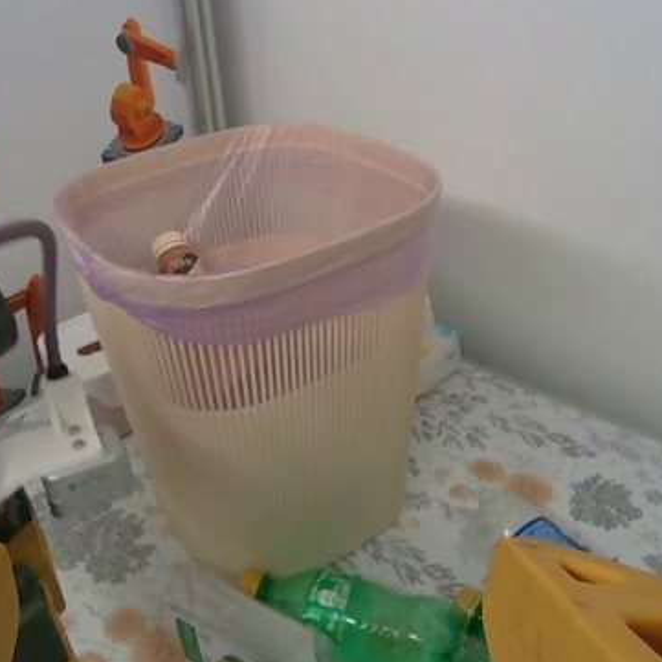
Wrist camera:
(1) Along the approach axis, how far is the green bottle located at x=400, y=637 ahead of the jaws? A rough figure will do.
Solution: Roughly 0.27 meters.
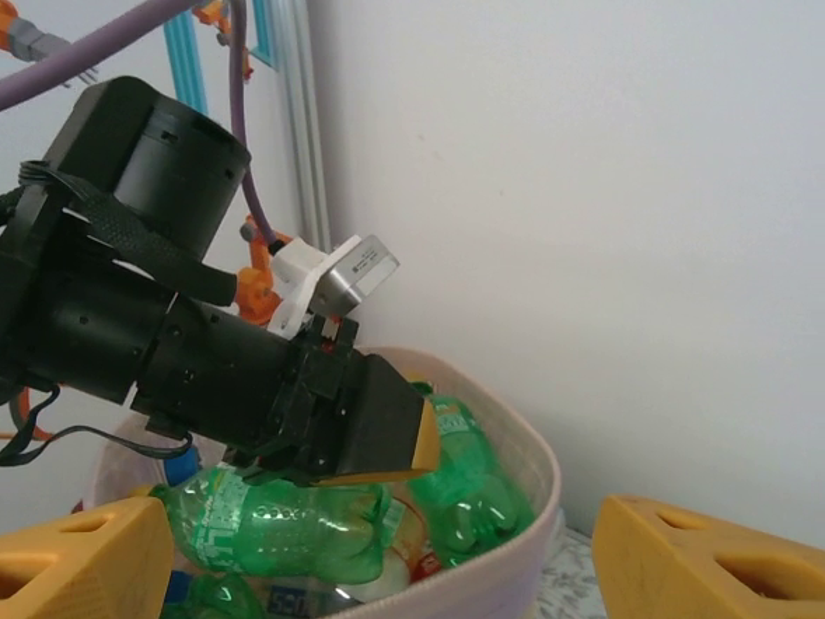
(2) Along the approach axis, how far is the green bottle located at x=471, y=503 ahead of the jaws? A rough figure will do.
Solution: Roughly 0.16 meters.
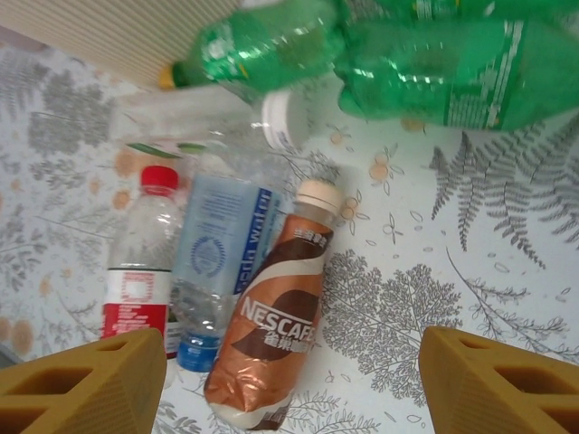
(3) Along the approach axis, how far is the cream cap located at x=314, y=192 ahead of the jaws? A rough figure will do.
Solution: Roughly 0.16 meters.
